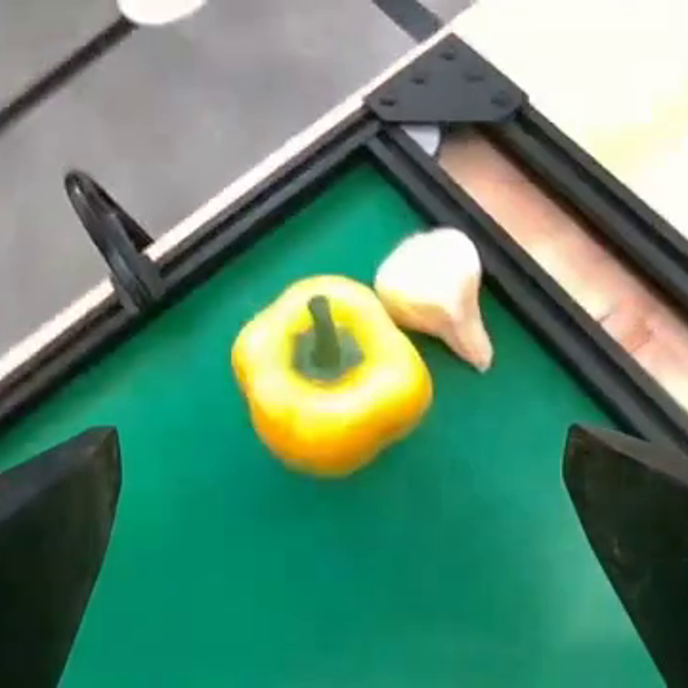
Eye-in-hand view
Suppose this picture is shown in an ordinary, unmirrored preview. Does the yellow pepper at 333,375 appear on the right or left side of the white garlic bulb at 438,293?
left

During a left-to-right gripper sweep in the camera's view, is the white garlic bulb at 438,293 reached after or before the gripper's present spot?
after

